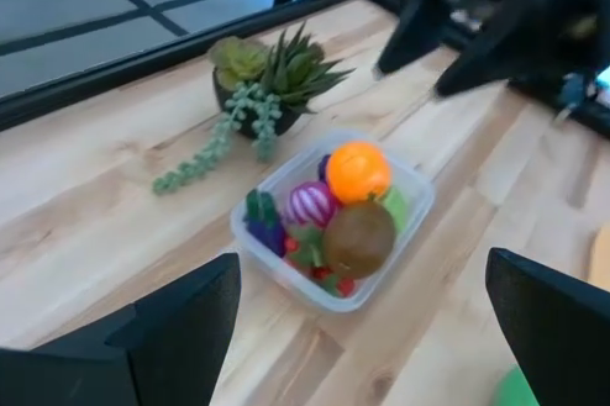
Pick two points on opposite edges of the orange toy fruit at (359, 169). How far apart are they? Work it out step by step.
True size: about 5.0 cm
Edges: (327, 178), (387, 163)
Size in the image = sqrt((387 - 327)^2 + (178 - 163)^2) = 62 px
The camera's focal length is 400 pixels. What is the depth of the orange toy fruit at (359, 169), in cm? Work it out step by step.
Depth = focal length * true size / size in the image = 400 * 5.0 / 62 = 32.3 cm
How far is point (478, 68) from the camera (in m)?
0.260
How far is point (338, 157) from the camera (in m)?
0.331
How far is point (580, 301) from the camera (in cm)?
7.3
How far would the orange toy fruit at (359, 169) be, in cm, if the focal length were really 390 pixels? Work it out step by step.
Depth = focal length * true size / size in the image = 390 * 5.0 / 62 = 31.5 cm
